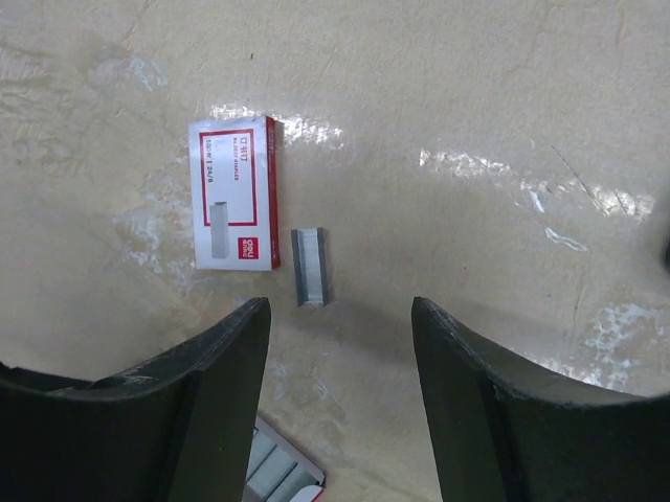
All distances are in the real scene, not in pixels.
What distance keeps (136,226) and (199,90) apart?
0.077 metres

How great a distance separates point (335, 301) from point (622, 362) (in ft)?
0.399

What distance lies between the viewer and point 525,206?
167 mm

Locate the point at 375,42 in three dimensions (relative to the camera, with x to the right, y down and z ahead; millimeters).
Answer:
(13, -91, 173)

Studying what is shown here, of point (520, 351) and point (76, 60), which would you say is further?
point (76, 60)

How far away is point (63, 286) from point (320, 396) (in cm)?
15.9

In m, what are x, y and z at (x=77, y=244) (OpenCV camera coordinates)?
(-0.146, -0.007, 0.224)

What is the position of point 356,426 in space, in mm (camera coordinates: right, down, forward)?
(6, 81, 197)

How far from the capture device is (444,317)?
0.119 m

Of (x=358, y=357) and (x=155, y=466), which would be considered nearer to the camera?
(x=155, y=466)

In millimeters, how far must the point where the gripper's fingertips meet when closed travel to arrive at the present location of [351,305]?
41

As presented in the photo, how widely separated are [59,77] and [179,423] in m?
0.225

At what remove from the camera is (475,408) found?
0.079 meters

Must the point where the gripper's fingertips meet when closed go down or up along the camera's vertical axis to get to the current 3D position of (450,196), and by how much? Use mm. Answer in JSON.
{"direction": "up", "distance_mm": 44}

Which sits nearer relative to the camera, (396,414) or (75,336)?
(396,414)

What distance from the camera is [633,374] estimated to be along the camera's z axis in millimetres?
165

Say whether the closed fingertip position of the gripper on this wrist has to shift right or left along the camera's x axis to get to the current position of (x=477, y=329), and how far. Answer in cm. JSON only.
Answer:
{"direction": "right", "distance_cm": 5.9}

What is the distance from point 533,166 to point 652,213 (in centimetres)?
4.7

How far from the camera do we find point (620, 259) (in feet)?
0.527

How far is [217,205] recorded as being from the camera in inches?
7.42

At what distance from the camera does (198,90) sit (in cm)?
19.5

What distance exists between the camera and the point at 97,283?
224 mm

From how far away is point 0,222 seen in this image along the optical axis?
235 mm

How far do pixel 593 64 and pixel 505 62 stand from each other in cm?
3.2

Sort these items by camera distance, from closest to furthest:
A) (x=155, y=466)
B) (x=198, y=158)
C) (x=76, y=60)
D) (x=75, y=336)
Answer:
1. (x=155, y=466)
2. (x=198, y=158)
3. (x=76, y=60)
4. (x=75, y=336)

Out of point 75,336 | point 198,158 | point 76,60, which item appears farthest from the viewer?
point 75,336

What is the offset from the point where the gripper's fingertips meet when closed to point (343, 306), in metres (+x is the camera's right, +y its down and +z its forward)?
(0.002, 0.005, 0.042)
